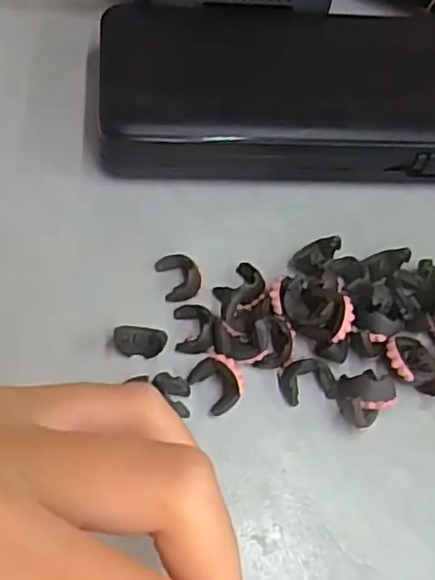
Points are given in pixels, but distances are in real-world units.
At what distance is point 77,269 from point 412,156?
0.402 feet

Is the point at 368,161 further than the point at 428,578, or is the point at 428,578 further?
the point at 368,161

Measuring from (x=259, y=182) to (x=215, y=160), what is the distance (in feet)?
0.07

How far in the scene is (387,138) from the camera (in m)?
0.23

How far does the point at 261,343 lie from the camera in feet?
0.66

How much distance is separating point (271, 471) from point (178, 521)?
0.256 feet

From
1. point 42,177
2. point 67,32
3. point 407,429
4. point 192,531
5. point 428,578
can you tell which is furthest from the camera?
point 67,32

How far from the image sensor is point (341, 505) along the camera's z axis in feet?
0.61

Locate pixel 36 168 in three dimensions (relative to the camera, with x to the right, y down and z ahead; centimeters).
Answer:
(-6.5, -4.4, 24.1)

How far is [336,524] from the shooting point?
0.18m

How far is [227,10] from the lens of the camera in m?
0.26

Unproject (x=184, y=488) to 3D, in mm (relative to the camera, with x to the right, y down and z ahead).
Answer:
(-6, 33, 114)

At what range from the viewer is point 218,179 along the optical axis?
0.24 meters

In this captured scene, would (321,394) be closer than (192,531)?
No

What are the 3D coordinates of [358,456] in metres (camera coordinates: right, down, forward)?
(0.039, 0.047, 0.195)

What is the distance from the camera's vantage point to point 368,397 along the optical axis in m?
0.20

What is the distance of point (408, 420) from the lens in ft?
0.67

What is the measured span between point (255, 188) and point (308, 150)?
24mm

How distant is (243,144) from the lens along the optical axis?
9.01 inches

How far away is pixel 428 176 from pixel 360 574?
139 millimetres

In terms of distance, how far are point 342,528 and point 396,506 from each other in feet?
0.06

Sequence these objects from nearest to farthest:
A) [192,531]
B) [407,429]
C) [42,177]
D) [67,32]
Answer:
[192,531], [407,429], [42,177], [67,32]
